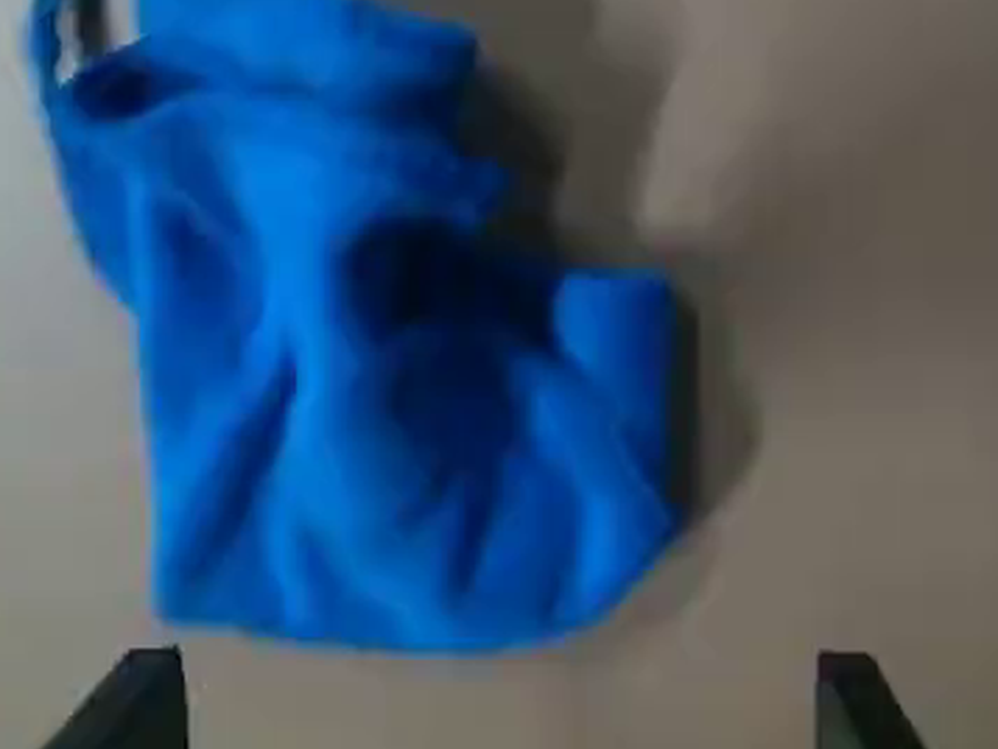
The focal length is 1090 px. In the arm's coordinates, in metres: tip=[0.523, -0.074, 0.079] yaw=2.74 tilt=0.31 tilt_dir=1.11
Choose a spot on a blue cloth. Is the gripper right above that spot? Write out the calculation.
Blue cloth: at (370, 364)
Where the gripper would land: (528, 462)
Offset right in the image ≈ -0.024 m
Offset up in the image ≈ 0.030 m
Image right, in the arm's axes = (cos(yaw), sin(yaw)) = (cos(2.74), sin(2.74)) = (-0.920, 0.391)
Image up, in the arm's axes = (-sin(yaw), cos(yaw)) = (-0.391, -0.920)
Move = offset right · image right + offset up · image up = -0.024 · (-0.920, 0.391) + 0.030 · (-0.391, -0.920) = (0.010, -0.037) m
Target = tip + move = (0.523, -0.074) + (0.010, -0.037) = (0.533, -0.111) m
Length of the move = √(0.010² + (-0.037)²) = 0.038 m
Lined up (within 0.02 m)? 0.038 ≥ 0.02, so no
